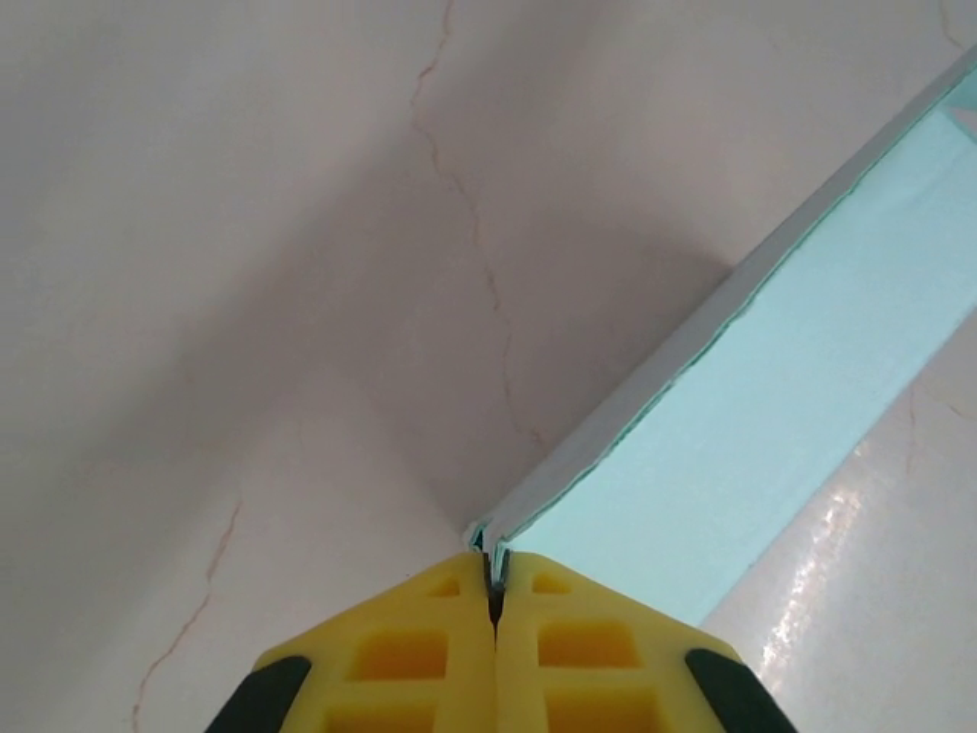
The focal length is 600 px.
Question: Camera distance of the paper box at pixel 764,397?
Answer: 11.9 cm

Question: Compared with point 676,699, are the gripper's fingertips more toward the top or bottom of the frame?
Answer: top

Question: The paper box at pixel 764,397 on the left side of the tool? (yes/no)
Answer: no

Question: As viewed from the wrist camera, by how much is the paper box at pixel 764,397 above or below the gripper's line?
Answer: up: 1.5 cm

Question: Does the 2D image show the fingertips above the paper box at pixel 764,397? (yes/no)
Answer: no

